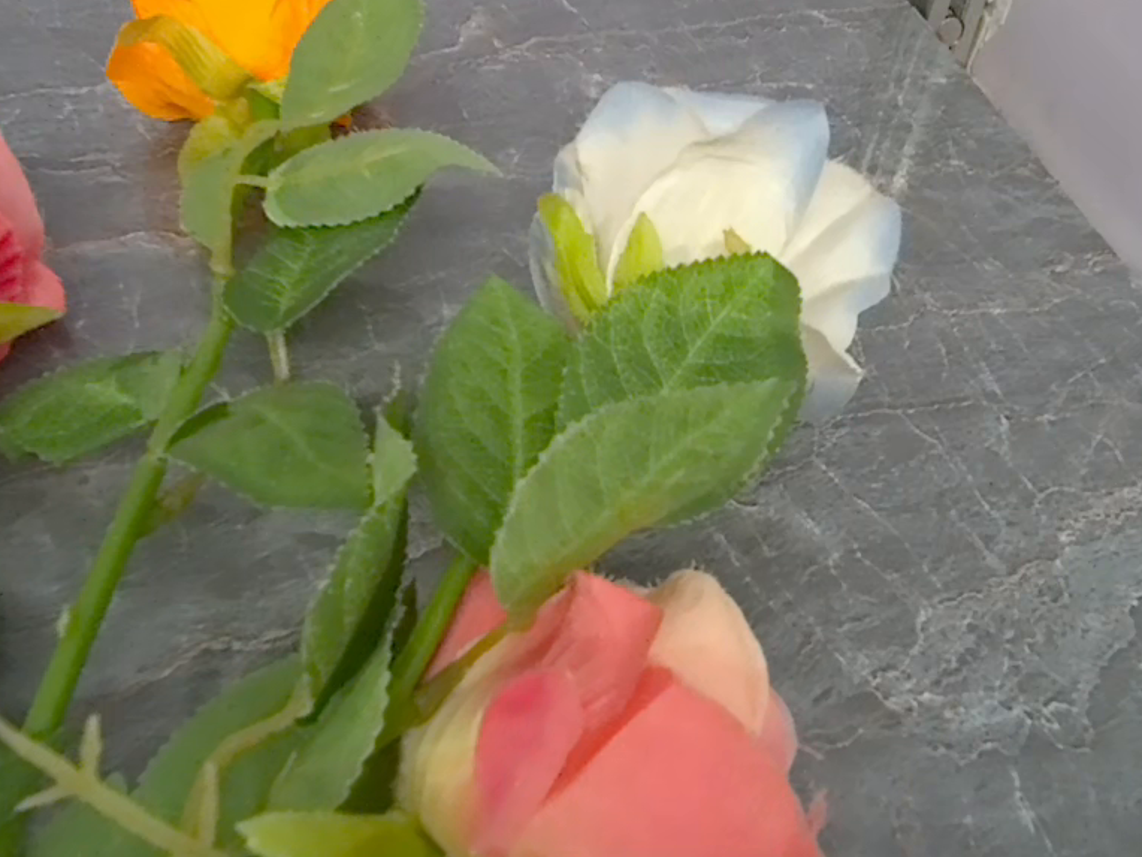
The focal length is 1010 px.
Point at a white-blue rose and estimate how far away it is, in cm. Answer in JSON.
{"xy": [685, 177], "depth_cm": 20.4}
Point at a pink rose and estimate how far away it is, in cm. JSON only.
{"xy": [595, 769], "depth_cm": 13.5}
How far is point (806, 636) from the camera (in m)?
0.21
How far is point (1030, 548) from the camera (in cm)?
23.6
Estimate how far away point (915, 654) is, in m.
0.21
